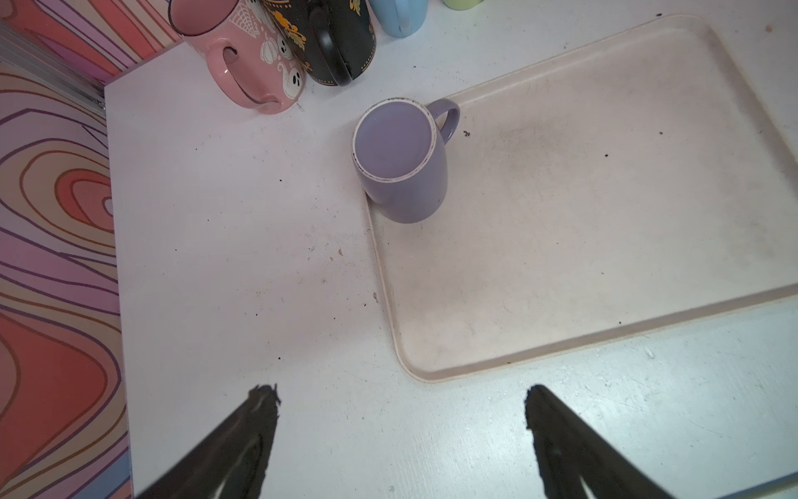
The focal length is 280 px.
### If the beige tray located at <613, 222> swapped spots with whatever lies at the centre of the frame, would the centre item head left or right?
Right.

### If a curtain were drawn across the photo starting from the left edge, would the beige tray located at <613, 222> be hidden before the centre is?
No.

